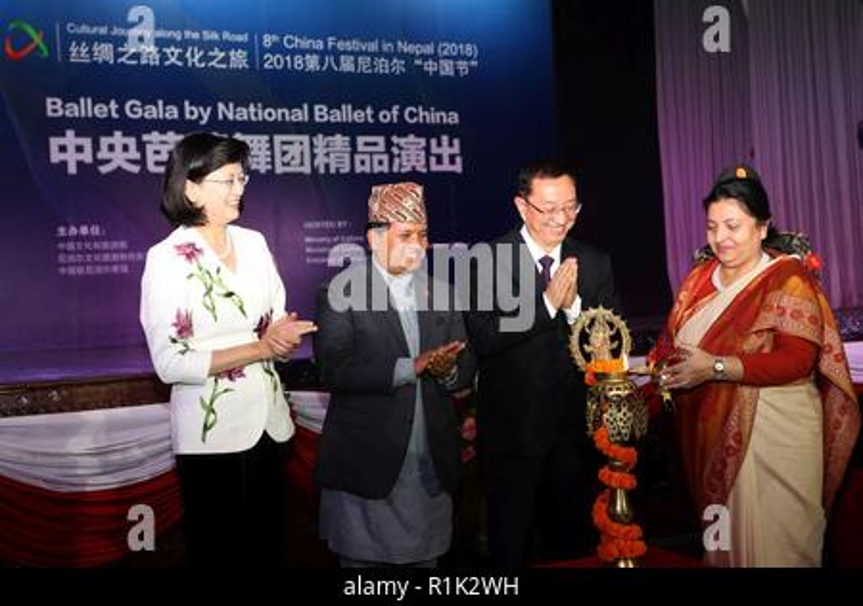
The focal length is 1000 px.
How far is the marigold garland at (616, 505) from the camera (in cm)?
202.1
